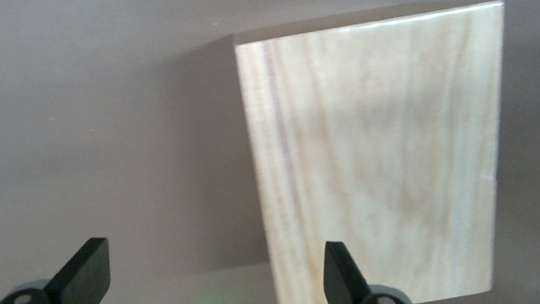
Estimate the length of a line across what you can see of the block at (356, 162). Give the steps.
Actual size ≈ 25.7 cm
Endpoints: (257, 179), (496, 139)
Size in the image = sqrt((496 - 257)^2 + (179 - 139)^2) = 242 px
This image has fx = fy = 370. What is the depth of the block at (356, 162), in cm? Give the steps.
Distance from the camera = focal length * actual size / size in the image = 370 * 25.7 / 242 = 39.3 cm
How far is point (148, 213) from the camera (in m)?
0.633
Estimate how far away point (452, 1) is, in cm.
55.0
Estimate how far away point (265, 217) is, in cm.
40.4
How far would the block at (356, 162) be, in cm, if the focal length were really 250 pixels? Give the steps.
Distance from the camera = focal length * actual size / size in the image = 250 * 25.7 / 242 = 26.5 cm
